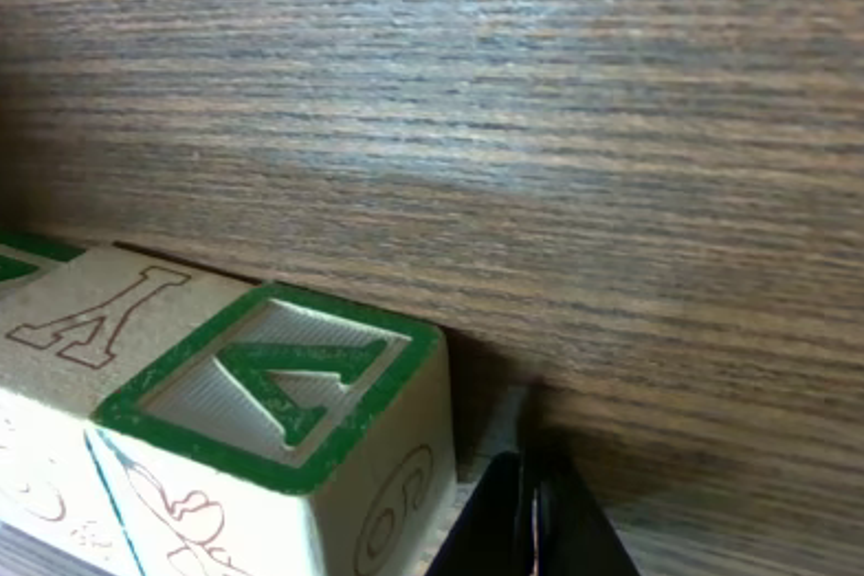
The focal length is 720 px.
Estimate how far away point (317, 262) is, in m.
0.095
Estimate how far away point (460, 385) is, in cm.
9.6
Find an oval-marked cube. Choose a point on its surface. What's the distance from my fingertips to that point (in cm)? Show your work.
Where the fingertips would meet: at (535, 487), depth ≈ 9.5 cm
Oval-marked cube: at (271, 445), depth ≈ 7.4 cm
Ahead = object depth − fingertip depth = 7.4 − 9.5 = -2.1 cm
Right of the fingertips ≈ -2.7 cm
Down from the fingertips ≈ -1.2 cm
Total distance = √(ahead² + right² + down²) = √((-2.1)² + (-2.7)² + (-1.2)²) = 3.6 cm
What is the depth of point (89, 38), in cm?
9.2
